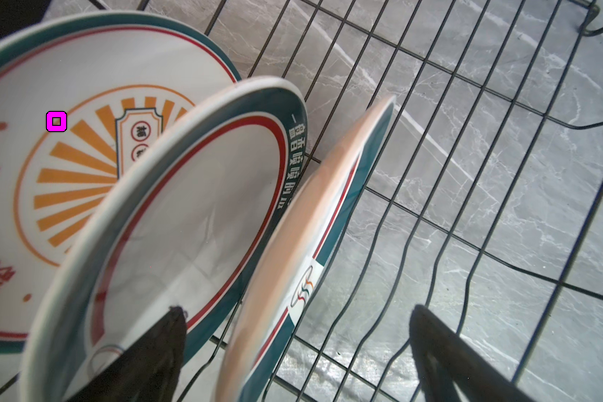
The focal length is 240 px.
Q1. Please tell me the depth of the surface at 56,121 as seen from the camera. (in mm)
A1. 104 millimeters

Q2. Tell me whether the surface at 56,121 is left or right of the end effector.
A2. left

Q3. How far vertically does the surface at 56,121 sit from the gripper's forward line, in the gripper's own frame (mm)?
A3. up by 63 millimeters

